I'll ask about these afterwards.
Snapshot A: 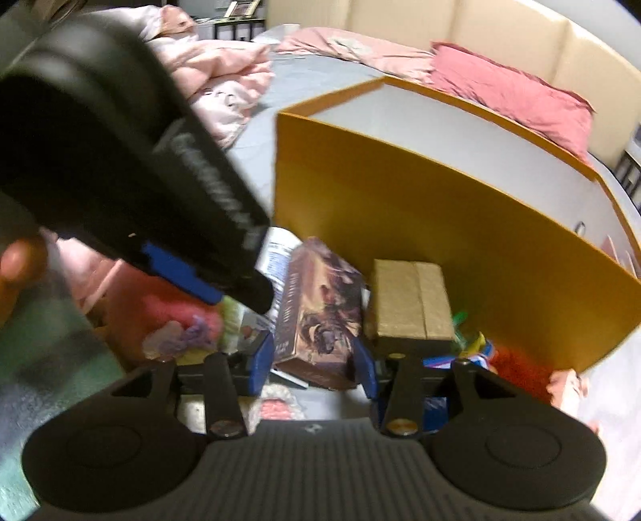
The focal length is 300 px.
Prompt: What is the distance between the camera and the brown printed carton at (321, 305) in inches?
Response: 6.9 inches

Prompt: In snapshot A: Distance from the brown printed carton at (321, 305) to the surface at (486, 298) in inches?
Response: 4.4 inches

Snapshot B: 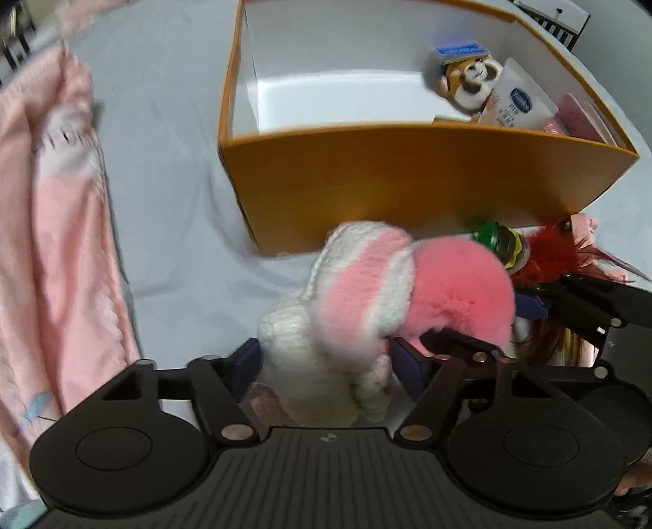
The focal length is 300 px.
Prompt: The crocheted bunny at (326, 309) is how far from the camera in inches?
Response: 4.6 inches

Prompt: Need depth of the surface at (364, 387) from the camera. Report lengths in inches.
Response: 4.8 inches

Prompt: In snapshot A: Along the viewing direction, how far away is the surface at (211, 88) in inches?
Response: 12.9 inches

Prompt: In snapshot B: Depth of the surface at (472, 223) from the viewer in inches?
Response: 7.8 inches

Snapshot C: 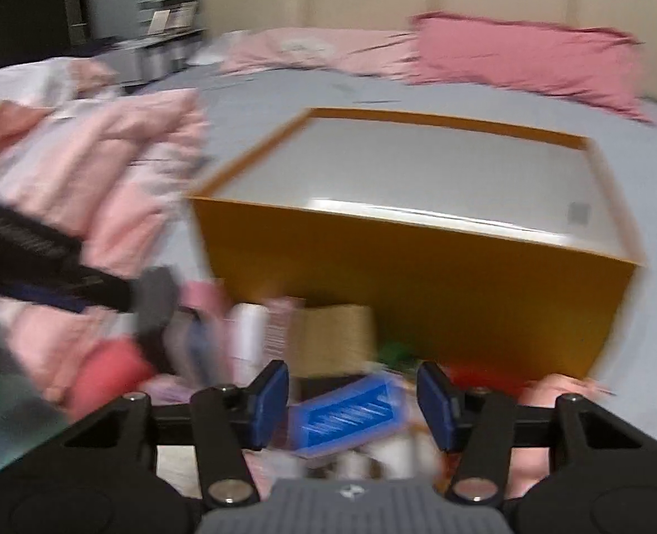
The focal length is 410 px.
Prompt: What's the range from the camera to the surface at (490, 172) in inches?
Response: 15.6 inches

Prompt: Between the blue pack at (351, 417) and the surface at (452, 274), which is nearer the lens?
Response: The blue pack at (351, 417)

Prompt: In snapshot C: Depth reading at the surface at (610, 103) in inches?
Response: 32.3 inches

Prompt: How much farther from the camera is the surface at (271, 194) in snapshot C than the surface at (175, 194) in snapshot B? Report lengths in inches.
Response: 6.3 inches

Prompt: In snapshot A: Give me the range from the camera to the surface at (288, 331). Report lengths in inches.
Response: 6.4 inches

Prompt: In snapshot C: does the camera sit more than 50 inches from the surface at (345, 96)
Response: No

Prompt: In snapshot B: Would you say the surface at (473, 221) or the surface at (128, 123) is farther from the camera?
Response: The surface at (128, 123)

